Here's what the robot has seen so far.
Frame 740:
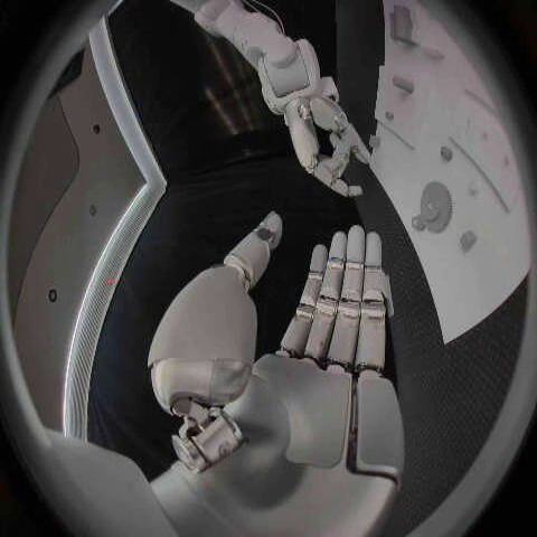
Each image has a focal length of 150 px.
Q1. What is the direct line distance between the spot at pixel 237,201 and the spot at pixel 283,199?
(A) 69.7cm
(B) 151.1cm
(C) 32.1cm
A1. (C)

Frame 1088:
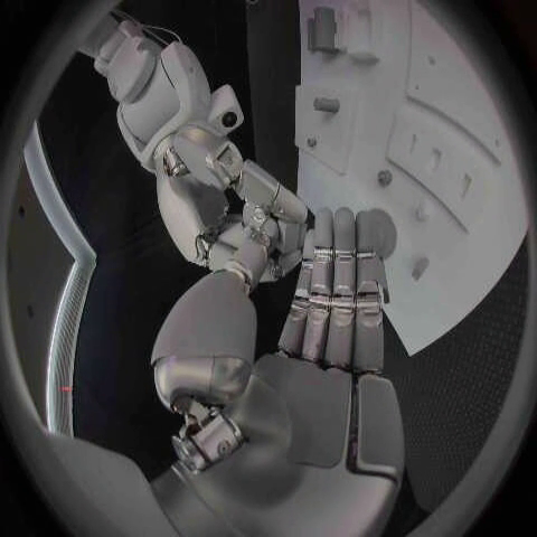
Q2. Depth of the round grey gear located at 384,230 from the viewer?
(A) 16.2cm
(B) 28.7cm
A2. (A)

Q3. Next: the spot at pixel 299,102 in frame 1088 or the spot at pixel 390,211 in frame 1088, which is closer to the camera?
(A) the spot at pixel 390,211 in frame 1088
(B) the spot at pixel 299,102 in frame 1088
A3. (A)

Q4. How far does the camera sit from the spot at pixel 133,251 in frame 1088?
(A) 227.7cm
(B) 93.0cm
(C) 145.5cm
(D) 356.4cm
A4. (B)

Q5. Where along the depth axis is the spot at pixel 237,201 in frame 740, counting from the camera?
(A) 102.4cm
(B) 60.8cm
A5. (A)

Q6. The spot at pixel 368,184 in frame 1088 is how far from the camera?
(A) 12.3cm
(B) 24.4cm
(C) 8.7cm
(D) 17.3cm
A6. (D)

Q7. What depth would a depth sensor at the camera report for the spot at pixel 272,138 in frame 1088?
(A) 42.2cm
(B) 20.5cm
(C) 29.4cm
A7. (A)

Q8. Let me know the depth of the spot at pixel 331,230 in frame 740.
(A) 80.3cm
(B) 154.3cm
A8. (A)

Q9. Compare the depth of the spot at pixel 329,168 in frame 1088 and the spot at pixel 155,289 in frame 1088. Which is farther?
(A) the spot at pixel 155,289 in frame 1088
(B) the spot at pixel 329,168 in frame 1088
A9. (A)

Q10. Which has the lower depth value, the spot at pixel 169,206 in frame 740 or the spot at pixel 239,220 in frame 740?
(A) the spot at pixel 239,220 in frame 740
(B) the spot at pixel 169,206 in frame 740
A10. (A)

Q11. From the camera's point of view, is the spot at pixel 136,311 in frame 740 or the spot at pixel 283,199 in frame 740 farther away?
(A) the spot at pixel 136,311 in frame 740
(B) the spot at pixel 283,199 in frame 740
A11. (B)

